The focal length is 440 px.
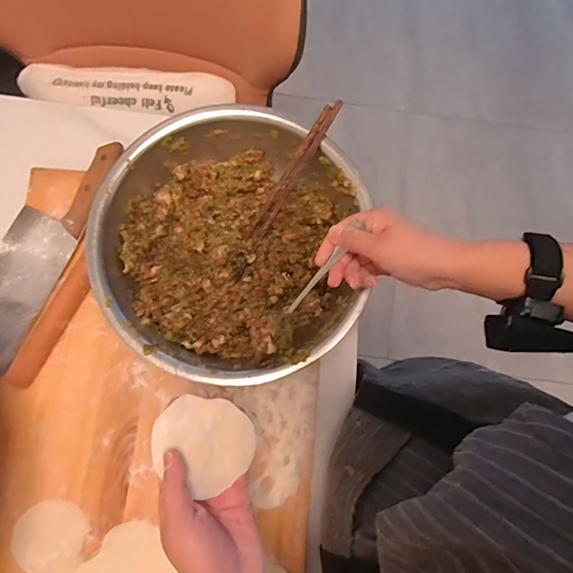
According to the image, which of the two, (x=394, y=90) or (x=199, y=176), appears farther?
(x=394, y=90)

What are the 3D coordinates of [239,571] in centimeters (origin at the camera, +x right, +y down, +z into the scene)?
(-3.3, 20.2, 30.8)

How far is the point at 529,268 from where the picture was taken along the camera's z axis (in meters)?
0.361

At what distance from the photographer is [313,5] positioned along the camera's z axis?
48.48 inches

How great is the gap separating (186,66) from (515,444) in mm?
663

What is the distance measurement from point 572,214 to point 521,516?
1380mm

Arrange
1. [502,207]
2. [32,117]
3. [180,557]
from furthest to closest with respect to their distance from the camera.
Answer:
[502,207] → [32,117] → [180,557]

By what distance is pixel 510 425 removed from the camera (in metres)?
0.259

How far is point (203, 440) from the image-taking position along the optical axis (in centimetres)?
35.4

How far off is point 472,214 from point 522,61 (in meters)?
0.536

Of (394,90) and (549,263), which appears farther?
(394,90)

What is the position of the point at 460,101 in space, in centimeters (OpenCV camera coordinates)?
(55.8, -59.3, 140.7)

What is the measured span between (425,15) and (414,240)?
4.368 ft

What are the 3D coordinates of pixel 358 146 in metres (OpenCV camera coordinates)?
(0.218, -0.427, 1.338)

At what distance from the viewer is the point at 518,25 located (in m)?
1.377

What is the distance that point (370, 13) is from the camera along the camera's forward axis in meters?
1.373

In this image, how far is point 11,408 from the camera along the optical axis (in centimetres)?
48.6

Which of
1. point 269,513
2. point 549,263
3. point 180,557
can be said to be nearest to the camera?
point 180,557

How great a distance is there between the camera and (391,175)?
1.354 m

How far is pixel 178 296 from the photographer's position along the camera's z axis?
476 mm

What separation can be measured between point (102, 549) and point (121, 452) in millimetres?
98

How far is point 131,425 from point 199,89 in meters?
0.492

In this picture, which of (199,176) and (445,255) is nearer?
(445,255)
